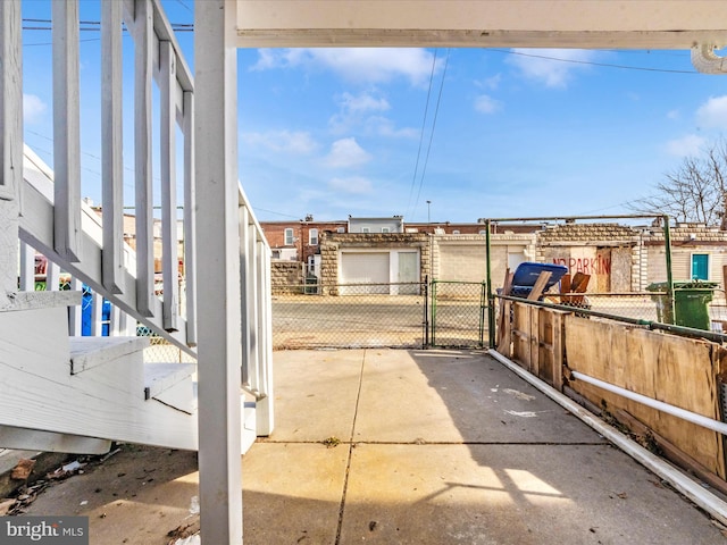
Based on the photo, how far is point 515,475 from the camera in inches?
78.5

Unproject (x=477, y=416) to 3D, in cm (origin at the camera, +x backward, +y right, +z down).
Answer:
(-283, 94, 118)

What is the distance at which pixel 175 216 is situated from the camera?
4.16 ft

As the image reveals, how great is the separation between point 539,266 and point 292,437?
4333 millimetres

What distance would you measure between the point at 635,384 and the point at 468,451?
4.11ft

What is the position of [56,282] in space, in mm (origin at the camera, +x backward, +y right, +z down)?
(-1785, -1598, 50)

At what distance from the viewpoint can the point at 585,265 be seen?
1577 cm

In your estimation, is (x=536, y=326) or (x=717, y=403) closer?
(x=717, y=403)

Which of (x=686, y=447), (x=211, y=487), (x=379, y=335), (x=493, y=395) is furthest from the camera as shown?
(x=379, y=335)

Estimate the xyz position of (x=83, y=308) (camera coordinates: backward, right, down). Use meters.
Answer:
(-2.99, -2.44, 0.31)

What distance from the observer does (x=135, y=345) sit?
1.18m

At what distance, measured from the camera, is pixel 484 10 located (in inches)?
62.9

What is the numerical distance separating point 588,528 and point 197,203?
7.13 ft

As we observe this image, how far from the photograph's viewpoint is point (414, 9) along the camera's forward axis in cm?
158

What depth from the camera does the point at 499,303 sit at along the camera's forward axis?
517 centimetres

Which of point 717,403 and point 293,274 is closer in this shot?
point 717,403

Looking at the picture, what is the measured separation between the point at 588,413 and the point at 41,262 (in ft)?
18.4

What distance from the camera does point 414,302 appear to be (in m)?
13.6

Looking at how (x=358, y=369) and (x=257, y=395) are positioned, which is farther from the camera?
(x=358, y=369)

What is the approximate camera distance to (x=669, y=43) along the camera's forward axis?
5.96 feet

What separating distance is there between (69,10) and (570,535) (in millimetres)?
2571

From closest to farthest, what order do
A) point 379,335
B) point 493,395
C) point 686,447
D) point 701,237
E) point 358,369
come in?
point 686,447 → point 493,395 → point 358,369 → point 379,335 → point 701,237

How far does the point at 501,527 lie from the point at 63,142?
7.16 feet
